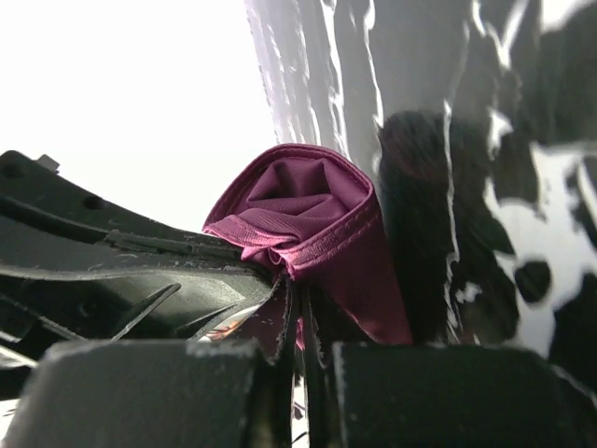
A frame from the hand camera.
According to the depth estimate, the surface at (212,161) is 66 centimeters from the camera.
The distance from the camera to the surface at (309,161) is 13 centimeters.
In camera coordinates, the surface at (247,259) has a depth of 13 centimeters.
